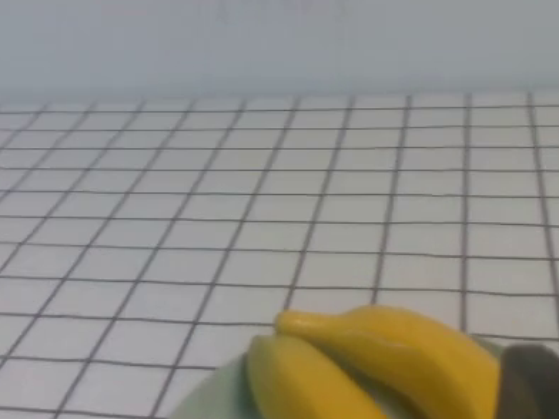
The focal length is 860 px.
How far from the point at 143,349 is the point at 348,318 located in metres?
0.124

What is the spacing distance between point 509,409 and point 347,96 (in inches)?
28.48

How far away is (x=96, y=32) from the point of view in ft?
2.747

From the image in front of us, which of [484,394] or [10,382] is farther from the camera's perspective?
[10,382]

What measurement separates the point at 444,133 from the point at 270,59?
0.616 ft

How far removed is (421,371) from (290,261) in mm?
183

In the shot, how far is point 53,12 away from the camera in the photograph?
0.836m

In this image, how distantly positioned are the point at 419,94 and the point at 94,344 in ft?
1.439

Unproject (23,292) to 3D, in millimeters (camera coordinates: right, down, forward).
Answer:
(-164, 54, 547)

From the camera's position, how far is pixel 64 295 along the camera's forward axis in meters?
0.539

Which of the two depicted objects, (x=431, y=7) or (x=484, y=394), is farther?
(x=431, y=7)

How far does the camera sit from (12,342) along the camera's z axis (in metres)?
0.497

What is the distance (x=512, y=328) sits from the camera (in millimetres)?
479

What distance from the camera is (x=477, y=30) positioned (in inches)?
30.43

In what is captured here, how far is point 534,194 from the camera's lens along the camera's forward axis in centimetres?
61.7

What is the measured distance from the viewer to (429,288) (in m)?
0.517

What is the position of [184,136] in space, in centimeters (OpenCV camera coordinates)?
(-8.4, -6.6, 77.0)

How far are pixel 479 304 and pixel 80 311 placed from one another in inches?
9.32

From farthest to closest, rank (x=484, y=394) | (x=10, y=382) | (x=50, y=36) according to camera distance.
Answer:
1. (x=50, y=36)
2. (x=10, y=382)
3. (x=484, y=394)

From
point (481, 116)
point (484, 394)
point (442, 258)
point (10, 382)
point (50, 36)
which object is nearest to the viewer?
point (484, 394)

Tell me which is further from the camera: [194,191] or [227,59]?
[227,59]

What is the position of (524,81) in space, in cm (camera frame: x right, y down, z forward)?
(21.5, -11.2, 78.6)

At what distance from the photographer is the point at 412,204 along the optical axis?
616 mm
